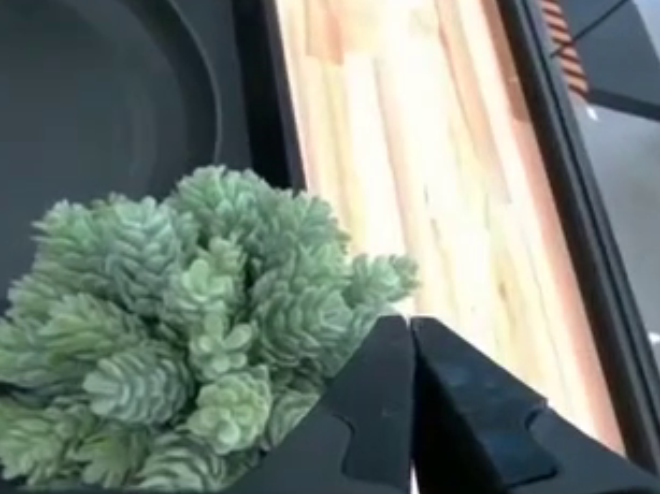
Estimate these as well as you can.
Quick one: depth of the spot at 357,162?
A: 431 millimeters
B: 925 millimeters
-> A
Quick one: depth of the spot at 332,342?
A: 102 millimeters
B: 198 millimeters
-> B
Quick one: depth of the spot at 508,342?
A: 416 millimeters
B: 229 millimeters
-> A
Quick one: depth of the spot at 1,52?
A: 759 millimeters
B: 165 millimeters
C: 353 millimeters
D: 77 millimeters
-> C
Quick one: depth of the spot at 646,16?
A: 2438 millimeters
B: 1351 millimeters
-> A
Quick one: depth of the spot at 486,372?
A: 52 millimeters
B: 84 millimeters
-> B
what depth is the spot at 1,340 at
A: 205 millimeters
B: 333 millimeters
-> A
